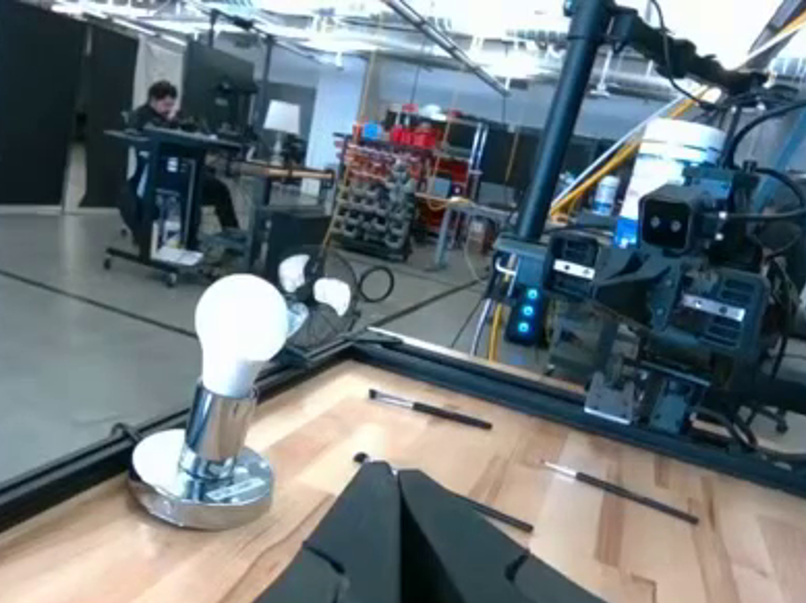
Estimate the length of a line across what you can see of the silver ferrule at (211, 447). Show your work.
Actual span ~ 4.8 cm
Opposite edges: (203, 477), (226, 397)
Span in the image = sqrt((226 - 203)**2 + (477 - 397)**2) = 83 px
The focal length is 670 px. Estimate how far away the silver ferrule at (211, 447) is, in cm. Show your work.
Distance = focal length * actual span / span in the image = 670 * 4.8 / 83 = 38.7 cm
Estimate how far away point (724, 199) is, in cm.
49.9
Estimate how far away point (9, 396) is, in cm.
198.1
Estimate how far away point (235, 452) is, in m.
0.393
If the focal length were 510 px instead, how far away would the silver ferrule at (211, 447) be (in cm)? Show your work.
Distance = focal length * actual span / span in the image = 510 * 4.8 / 83 = 29.5 cm
